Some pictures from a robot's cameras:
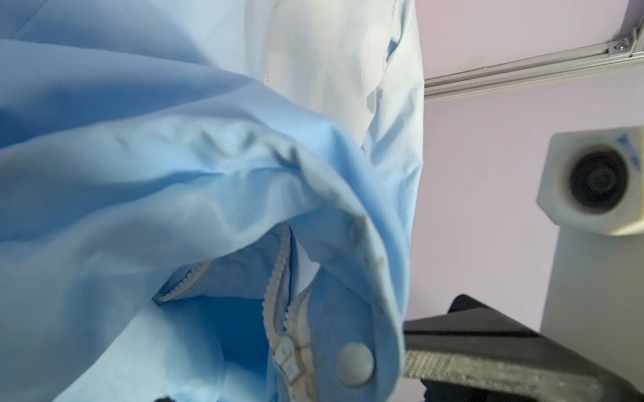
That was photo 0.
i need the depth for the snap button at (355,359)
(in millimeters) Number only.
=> 87
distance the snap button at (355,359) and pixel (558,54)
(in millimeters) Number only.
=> 856
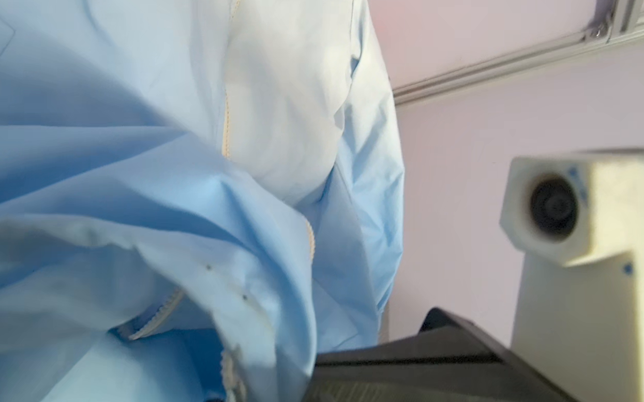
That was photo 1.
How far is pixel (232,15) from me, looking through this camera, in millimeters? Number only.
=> 251
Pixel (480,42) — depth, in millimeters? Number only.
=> 755
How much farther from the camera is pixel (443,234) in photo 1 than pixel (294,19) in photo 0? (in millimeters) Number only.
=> 500
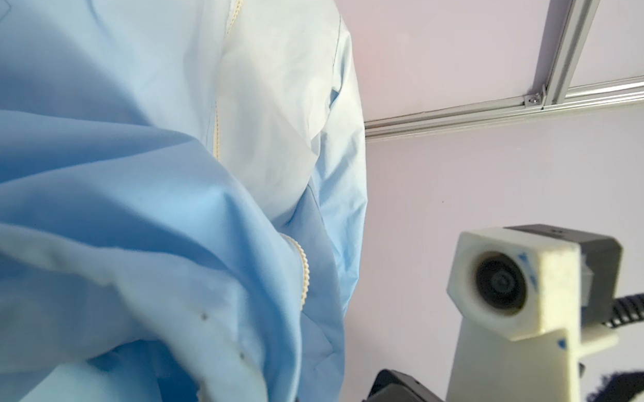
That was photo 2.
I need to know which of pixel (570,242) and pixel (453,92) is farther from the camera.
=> pixel (453,92)
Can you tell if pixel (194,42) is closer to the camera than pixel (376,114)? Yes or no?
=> yes
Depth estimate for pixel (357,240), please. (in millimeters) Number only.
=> 490
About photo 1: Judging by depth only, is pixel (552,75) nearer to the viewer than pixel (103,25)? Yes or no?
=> no
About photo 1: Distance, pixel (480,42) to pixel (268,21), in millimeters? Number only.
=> 615
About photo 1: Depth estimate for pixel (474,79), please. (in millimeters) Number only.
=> 803
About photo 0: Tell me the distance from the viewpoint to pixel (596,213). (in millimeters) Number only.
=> 135
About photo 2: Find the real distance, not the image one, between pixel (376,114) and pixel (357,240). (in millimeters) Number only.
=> 459
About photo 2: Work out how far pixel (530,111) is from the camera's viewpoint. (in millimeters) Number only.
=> 795
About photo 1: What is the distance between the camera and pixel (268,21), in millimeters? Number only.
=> 267
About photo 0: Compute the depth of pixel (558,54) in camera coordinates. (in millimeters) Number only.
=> 766
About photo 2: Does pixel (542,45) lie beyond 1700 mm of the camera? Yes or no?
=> no
